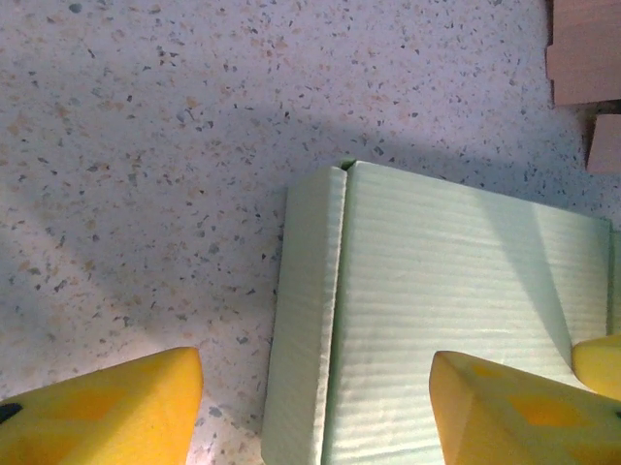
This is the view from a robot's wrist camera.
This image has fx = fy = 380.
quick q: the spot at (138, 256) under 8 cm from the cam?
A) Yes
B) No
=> B
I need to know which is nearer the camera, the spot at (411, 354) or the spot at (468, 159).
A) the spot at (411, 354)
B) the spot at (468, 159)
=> A
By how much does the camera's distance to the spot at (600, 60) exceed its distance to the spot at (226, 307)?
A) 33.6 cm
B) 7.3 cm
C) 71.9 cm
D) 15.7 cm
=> B
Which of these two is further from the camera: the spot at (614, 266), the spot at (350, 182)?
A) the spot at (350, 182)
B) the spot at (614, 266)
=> B
